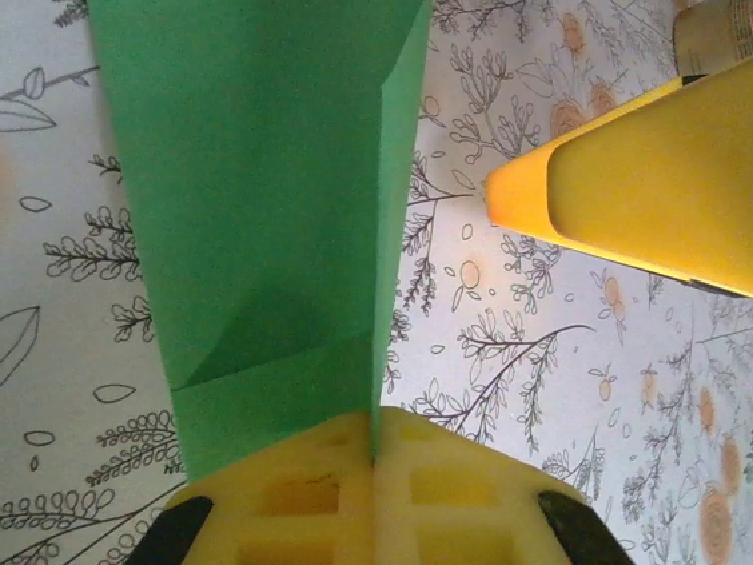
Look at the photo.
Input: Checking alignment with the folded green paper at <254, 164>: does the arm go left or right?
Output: left
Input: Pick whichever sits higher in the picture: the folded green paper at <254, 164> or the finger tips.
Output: the folded green paper at <254, 164>
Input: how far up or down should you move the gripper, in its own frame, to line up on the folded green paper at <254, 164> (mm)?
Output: up by 37mm
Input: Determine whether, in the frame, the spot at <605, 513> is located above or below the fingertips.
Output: below
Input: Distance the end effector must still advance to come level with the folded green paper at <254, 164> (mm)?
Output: approximately 43mm
